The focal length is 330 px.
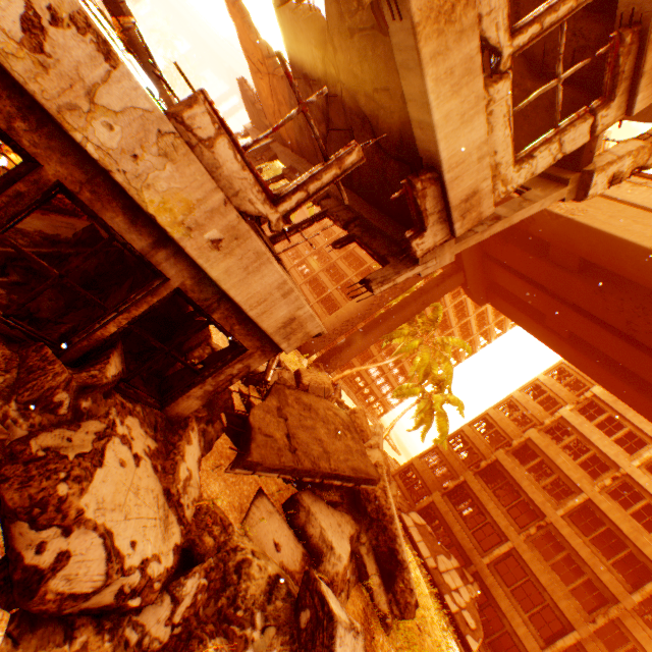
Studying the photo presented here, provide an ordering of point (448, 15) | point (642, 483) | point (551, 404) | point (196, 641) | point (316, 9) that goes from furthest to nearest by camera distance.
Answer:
point (551, 404) → point (642, 483) → point (316, 9) → point (196, 641) → point (448, 15)

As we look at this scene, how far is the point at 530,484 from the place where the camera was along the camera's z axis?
2370cm

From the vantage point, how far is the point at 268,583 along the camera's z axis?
4297 millimetres

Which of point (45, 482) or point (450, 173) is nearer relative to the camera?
point (45, 482)

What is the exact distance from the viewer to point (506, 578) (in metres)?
32.2

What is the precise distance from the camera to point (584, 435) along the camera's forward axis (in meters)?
24.0

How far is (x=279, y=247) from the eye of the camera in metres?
54.7

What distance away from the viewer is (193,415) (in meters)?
5.43

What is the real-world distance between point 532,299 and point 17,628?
25.1 metres

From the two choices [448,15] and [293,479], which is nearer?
[448,15]

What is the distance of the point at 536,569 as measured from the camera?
21000 mm

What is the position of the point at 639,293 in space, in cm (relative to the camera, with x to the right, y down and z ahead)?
(1442, -148, 1501)

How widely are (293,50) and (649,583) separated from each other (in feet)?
100

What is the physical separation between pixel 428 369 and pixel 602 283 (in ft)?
39.4

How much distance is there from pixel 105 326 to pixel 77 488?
5.84 feet

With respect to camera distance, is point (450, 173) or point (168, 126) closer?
point (168, 126)

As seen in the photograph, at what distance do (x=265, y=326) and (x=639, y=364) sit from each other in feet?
68.4

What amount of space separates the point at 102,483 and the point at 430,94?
494 centimetres

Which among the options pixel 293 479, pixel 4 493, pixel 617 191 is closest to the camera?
pixel 4 493

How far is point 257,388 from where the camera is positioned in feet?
34.2

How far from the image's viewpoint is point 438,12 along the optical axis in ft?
9.87

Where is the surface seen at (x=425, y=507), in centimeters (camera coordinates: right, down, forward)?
(790, 1446, 2592)

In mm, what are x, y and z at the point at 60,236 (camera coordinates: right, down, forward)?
(-3883, -1304, 4770)
